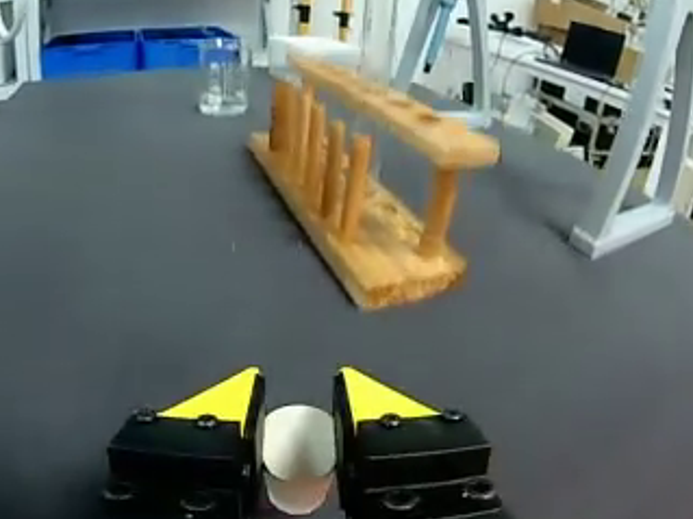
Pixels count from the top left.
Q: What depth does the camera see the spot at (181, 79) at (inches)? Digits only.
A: 26.0
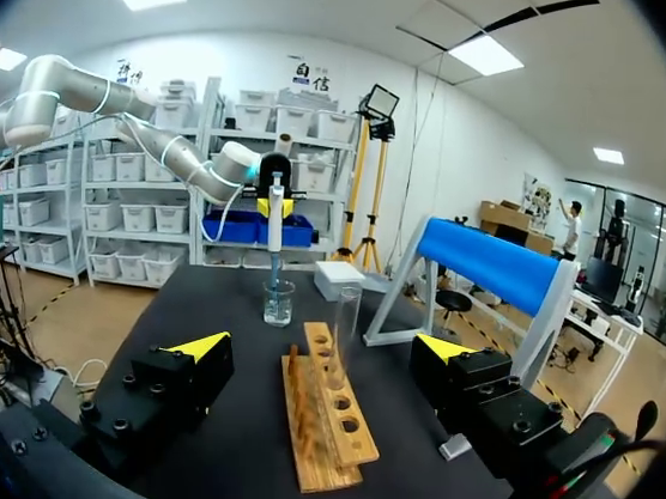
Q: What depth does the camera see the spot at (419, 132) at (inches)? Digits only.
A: 99.6
